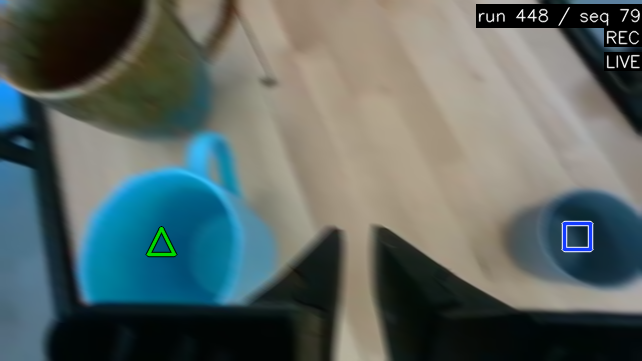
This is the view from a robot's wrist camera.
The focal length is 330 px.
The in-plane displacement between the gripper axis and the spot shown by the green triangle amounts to 12 cm to the left and 6 cm down.
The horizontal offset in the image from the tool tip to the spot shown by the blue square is 26 cm to the right.
